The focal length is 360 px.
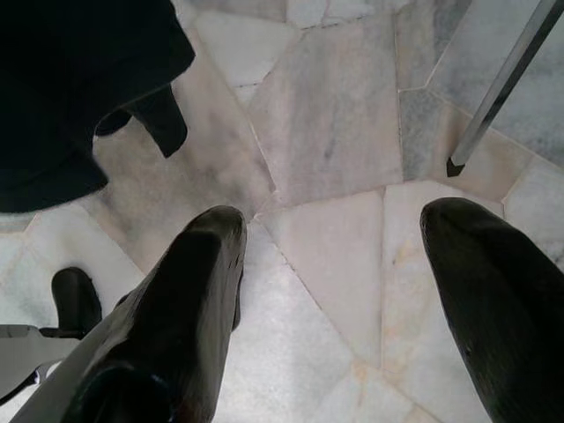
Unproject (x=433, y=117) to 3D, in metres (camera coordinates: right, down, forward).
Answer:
(0.266, -0.156, 0.622)

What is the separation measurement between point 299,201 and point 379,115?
20.6cm

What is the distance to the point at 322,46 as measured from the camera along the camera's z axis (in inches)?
24.14

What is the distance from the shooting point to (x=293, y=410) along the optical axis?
0.621m

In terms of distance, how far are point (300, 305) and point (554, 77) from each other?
599 mm

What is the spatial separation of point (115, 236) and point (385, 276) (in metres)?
0.472

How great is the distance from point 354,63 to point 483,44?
23.1cm

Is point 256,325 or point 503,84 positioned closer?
point 503,84

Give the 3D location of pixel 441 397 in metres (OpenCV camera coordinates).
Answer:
(0.286, 0.343, 0.633)

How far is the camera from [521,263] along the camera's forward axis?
0.064 m

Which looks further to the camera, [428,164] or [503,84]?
[428,164]

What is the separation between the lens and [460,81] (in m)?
0.622

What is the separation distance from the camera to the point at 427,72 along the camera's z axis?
62.0 centimetres

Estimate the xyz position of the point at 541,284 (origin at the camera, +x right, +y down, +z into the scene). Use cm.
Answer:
(4.4, 1.3, 6.0)

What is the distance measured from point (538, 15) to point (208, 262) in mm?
474

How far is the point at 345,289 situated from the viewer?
2.038ft

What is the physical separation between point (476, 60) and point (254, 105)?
0.398 meters

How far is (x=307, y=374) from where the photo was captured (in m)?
0.620

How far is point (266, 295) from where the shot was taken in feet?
2.022

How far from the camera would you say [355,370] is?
0.623 m
